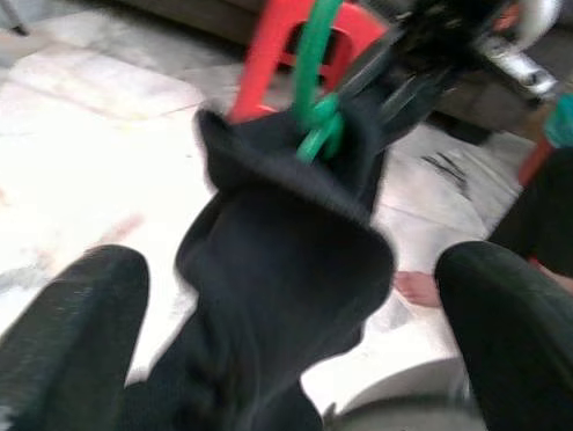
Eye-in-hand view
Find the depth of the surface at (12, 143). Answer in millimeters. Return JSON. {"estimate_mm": 1083}
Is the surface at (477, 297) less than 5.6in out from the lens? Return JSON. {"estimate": true}
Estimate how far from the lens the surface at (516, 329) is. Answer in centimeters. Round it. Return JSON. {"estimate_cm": 8}
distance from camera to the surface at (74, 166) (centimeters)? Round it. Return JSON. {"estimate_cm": 109}
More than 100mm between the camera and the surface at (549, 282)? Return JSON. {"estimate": false}
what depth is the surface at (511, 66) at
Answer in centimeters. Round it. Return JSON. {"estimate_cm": 21}
